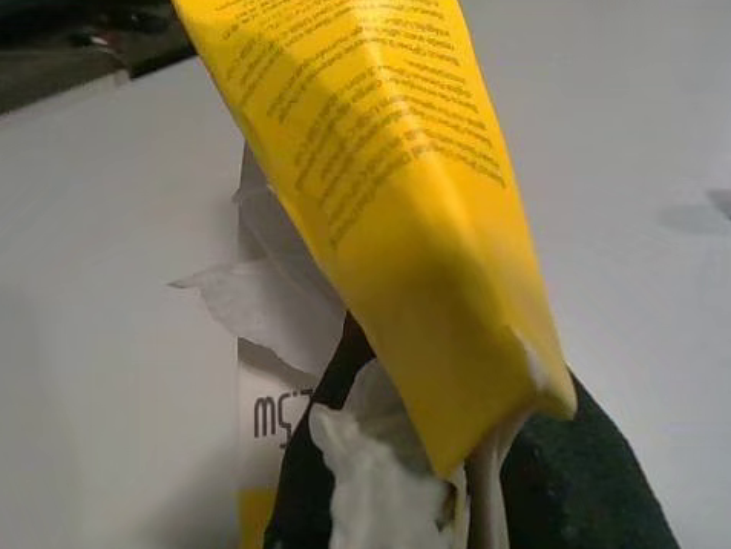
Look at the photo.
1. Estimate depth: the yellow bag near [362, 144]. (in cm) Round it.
7 cm
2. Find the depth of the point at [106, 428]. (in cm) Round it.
25 cm
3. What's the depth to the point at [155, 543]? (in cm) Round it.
21 cm
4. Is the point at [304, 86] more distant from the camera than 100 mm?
No
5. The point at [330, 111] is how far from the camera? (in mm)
74 mm
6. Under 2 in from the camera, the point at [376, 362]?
No
